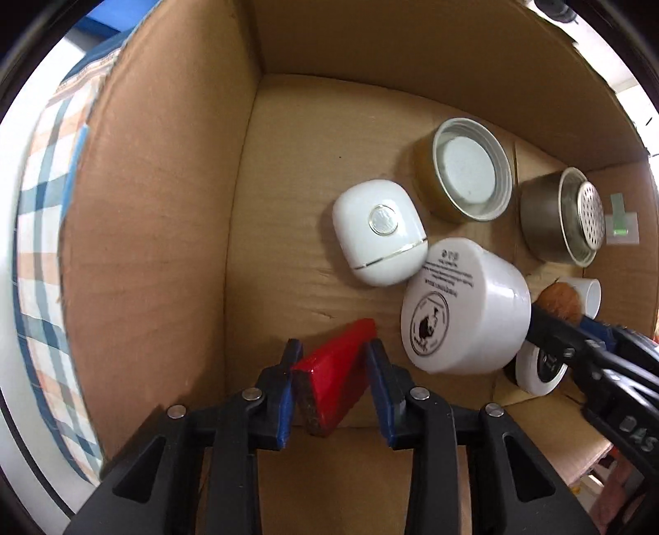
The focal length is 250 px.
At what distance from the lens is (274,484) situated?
0.092m

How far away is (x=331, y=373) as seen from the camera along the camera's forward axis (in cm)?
9.5

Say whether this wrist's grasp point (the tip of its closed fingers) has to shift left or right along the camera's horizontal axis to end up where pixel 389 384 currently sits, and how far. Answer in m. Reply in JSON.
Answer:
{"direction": "right", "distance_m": 0.021}

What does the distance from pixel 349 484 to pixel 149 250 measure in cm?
13.5

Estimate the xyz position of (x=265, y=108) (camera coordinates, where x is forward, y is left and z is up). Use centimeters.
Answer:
(12.6, 3.9, 10.5)

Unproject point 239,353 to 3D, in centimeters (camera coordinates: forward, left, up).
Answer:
(13.7, 5.3, -4.3)

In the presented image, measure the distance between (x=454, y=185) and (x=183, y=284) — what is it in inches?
5.43

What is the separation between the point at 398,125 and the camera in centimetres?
13.3

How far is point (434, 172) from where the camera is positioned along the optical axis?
0.367ft

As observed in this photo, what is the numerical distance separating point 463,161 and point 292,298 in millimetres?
125

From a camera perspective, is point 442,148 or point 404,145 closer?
point 442,148

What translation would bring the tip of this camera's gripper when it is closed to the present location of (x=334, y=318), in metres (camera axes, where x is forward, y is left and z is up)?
(0.009, -0.003, 0.013)

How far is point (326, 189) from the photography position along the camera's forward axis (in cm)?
13.4

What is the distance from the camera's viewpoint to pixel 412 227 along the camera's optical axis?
0.118m

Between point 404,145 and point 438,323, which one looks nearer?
point 438,323

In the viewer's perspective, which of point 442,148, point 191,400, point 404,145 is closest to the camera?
point 191,400

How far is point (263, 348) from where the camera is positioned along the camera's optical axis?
0.453 feet

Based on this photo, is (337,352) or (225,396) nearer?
(337,352)

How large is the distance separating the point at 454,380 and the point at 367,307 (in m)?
0.086

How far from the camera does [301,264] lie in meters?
0.136

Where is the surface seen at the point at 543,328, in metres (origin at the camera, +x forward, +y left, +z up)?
(0.089, -0.104, -0.024)

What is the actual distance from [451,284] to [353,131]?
4.03 inches

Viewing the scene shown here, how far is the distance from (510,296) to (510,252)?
0.285 feet

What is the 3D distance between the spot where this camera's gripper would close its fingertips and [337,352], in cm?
3.1

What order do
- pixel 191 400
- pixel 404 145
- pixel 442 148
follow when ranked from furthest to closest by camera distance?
pixel 404 145 → pixel 442 148 → pixel 191 400

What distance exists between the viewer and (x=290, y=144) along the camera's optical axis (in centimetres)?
12.9

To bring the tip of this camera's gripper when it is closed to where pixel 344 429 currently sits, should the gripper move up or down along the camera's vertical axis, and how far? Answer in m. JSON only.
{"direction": "down", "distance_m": 0.063}
